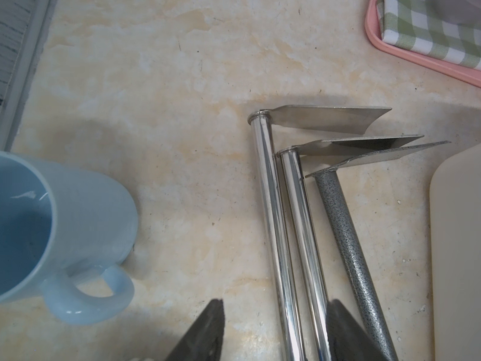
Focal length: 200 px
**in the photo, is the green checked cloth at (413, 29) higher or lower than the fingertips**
higher

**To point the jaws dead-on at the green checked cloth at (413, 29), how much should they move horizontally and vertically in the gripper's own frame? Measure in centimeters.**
right by 18.8, then up by 14.0

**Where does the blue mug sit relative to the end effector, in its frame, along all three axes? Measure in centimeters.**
left by 13.0, then up by 1.7, then forward by 4.1

